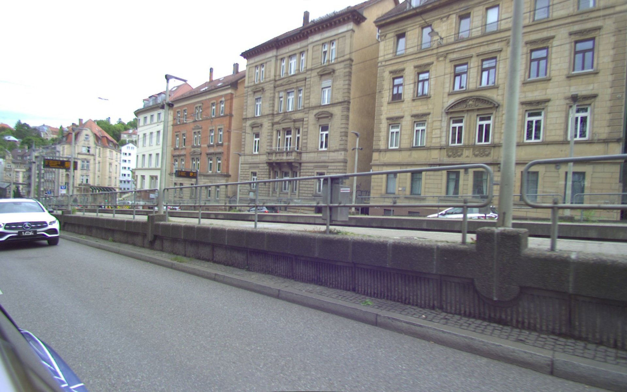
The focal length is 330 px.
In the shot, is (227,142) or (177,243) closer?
(177,243)

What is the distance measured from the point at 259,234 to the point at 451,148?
19445 mm

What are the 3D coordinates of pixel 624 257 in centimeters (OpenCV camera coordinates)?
(269, 52, 278)

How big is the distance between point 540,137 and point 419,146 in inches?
319

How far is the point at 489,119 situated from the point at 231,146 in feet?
90.0

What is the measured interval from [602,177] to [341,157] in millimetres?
16647

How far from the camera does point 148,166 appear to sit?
53707mm

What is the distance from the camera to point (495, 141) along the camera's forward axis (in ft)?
65.9

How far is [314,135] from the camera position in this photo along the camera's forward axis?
29857 mm

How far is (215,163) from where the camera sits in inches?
1596

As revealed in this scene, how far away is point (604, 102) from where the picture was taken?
16.9 meters

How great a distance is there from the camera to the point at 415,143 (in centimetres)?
2391

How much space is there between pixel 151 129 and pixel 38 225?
46.2 metres

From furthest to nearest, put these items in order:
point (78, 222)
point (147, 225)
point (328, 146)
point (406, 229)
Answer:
point (328, 146) → point (78, 222) → point (147, 225) → point (406, 229)

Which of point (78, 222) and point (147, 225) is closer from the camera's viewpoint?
point (147, 225)

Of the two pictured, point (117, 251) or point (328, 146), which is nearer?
point (117, 251)

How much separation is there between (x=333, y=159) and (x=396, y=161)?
5.90m

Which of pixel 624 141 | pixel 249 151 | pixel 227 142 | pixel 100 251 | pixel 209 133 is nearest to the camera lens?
pixel 100 251

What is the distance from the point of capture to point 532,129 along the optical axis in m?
19.0

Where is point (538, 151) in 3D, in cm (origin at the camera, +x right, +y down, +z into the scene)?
(1314, -240, 1867)

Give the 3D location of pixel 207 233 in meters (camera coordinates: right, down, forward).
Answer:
(-2.16, 0.80, 6.94)

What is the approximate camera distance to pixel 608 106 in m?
16.7

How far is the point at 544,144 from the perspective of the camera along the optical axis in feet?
60.6
